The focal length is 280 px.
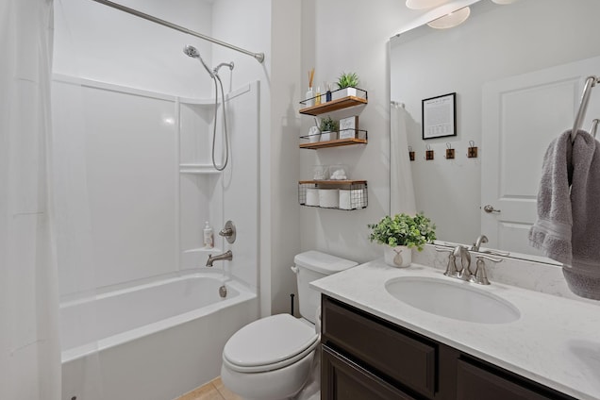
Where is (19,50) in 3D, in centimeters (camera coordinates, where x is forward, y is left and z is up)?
(100, 102, 54)

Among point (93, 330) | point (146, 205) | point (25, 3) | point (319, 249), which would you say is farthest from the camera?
point (146, 205)

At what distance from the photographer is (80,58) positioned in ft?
6.52

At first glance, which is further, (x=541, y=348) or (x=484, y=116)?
(x=484, y=116)

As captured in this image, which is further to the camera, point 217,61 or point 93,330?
point 217,61

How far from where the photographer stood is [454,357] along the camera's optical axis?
745mm

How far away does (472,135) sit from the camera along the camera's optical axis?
1217mm

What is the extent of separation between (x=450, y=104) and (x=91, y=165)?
2.33 m

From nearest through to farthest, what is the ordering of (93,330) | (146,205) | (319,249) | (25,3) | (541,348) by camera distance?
(541,348) → (25,3) → (93,330) → (319,249) → (146,205)

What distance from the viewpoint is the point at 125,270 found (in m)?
2.15

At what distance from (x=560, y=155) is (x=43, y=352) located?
6.08ft

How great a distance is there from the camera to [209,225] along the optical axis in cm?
260

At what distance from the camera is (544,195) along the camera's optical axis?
730mm

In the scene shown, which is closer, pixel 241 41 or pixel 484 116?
pixel 484 116

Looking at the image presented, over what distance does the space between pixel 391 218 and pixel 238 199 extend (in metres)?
1.19

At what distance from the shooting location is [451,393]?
750mm

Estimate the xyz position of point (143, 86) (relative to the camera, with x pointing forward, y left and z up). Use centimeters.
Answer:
(227, 128, 93)

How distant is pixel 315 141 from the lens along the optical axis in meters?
1.75

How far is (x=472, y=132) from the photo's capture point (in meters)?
1.22

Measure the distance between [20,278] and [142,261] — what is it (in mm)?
1266

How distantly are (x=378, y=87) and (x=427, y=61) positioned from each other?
270 mm

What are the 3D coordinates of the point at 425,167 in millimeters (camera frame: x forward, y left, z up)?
(1382, -629, 163)

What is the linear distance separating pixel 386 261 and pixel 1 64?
67.4 inches
